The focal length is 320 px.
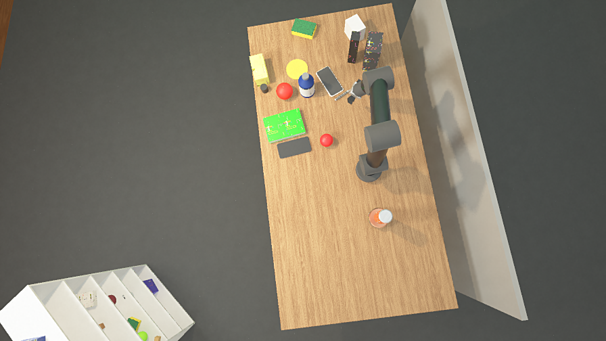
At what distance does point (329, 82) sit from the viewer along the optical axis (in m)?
1.50

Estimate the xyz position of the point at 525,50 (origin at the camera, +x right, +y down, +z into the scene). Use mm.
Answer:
(1582, -852, 2247)

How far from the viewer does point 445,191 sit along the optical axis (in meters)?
1.57

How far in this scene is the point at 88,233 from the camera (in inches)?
87.32

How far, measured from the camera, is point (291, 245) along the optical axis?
1373mm

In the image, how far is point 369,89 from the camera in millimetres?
1141

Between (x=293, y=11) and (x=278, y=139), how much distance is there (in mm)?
1469

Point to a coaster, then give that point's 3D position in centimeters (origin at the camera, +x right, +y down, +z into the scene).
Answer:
(296, 68), at (-3.1, -49.1, 152.7)

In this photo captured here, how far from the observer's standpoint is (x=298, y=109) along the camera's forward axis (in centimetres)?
146.2

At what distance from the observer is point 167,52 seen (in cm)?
244.8

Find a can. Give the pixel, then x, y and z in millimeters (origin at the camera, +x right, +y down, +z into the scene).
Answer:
[383, 216], at (305, 176, 1204)

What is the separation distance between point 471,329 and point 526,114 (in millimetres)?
1461

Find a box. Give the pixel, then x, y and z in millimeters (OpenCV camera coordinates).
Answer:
[259,70], at (-202, -465, 1466)

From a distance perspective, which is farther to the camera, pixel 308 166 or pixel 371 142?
pixel 308 166

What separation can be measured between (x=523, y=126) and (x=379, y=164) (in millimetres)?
1570

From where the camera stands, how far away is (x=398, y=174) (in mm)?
1399

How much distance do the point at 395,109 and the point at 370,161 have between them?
0.41 meters

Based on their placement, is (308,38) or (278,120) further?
(308,38)

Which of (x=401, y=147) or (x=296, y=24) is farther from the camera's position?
(x=296, y=24)

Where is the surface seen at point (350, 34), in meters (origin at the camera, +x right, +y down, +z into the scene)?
(0.223, -0.644, 1.504)
